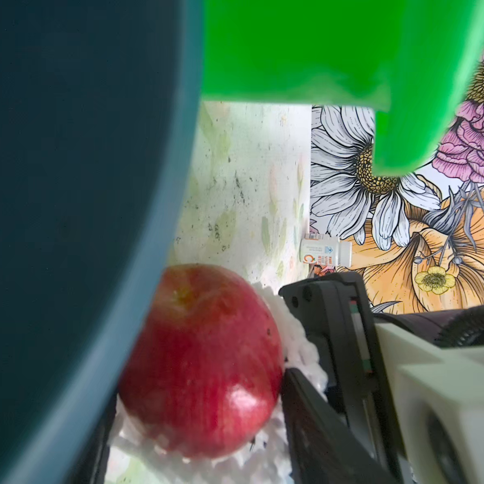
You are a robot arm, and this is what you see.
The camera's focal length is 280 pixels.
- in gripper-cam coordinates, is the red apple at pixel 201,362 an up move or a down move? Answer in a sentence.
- Aiming the end effector at the red apple at pixel 201,362 requires, in the camera image, a move up.
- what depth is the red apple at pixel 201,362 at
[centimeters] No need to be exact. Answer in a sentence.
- The distance from the camera to the red apple at pixel 201,362 is 8 cm.
